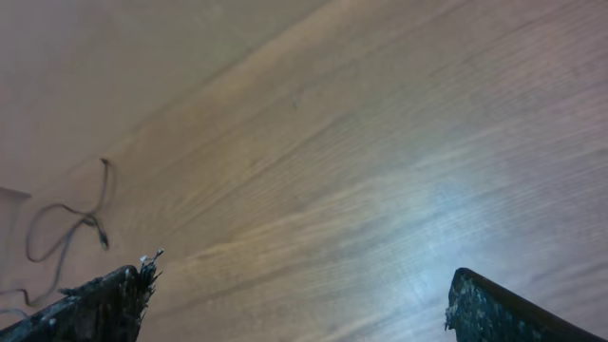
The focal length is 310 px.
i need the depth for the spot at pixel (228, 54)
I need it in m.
Around 0.644 m.

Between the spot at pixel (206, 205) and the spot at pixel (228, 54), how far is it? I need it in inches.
Around 12.6 in.

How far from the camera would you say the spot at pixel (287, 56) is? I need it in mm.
Around 588 mm.

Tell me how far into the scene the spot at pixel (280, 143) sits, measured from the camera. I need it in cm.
Around 52.1 cm.

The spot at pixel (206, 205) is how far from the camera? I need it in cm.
Around 55.6 cm.

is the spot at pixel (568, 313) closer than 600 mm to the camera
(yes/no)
Yes.

